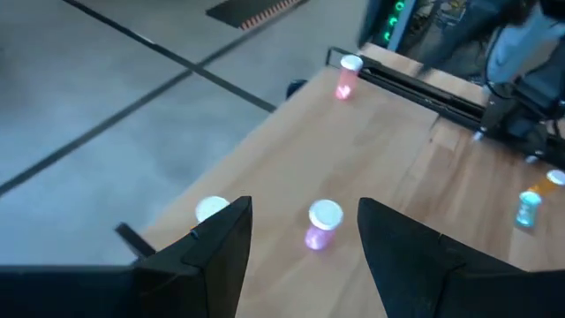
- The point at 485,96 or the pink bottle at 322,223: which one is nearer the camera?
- The pink bottle at 322,223
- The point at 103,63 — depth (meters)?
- 2.07 m
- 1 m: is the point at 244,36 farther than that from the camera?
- Yep
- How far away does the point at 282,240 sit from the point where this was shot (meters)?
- 0.29 m
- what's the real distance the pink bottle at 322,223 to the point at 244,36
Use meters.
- 2.48 m
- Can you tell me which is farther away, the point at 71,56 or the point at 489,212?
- The point at 71,56
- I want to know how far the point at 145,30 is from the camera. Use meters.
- 2.37 m
